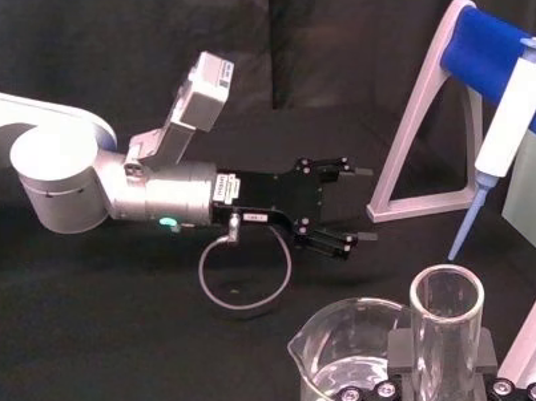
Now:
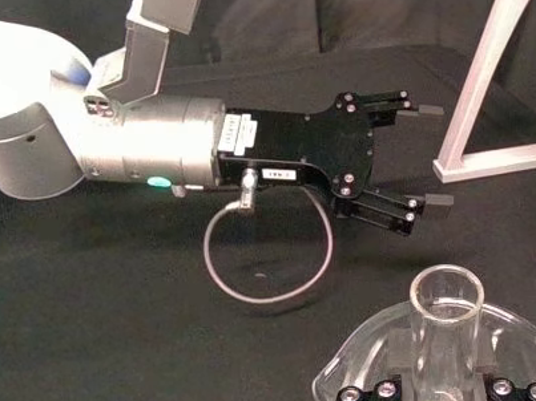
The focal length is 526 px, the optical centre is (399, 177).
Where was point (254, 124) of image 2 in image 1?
[238, 181]
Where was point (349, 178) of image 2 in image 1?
[305, 221]
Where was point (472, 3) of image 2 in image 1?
[402, 71]
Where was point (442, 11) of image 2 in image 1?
[377, 77]
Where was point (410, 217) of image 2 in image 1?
[347, 248]
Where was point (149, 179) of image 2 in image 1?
[161, 220]
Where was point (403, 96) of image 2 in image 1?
[344, 161]
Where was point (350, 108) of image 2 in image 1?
[306, 170]
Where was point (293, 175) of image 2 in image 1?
[265, 218]
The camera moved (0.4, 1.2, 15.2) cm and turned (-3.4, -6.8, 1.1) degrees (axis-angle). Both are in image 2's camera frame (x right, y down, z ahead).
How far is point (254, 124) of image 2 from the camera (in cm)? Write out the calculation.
In image 1: (238, 181)
Lens distortion: small
With the camera's turn undone = (238, 181) rotated by (3.4, 6.8, -1.1) degrees = (304, 152)
Disparity in x = 304 − 254 = 50 px
Pixels from centre = 304 − 399 = -95 px
Depth = (focal length × move right − pixels from centre × move ahead) / disparity = (526 × 0.4 − (-95) × 15.2) / 50 = (210.4 − (-1444)) / 50 = 1654.4 / 50 = 33.1 cm
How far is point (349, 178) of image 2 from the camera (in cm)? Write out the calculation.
In image 1: (305, 221)
Lens distortion: small
With the camera's turn undone = (305, 221) rotated by (3.4, 6.8, -1.1) degrees = (369, 190)
Disparity in x = 369 − 349 = 20 px
Pixels from centre = 369 − 399 = -30 px
Depth = (focal length × move right − pixels from centre × move ahead) / disparity = (526 × 0.4 − (-30) × 15.2) / 20 = (210.4 − (-456)) / 20 = 666.4 / 20 = 33.3 cm
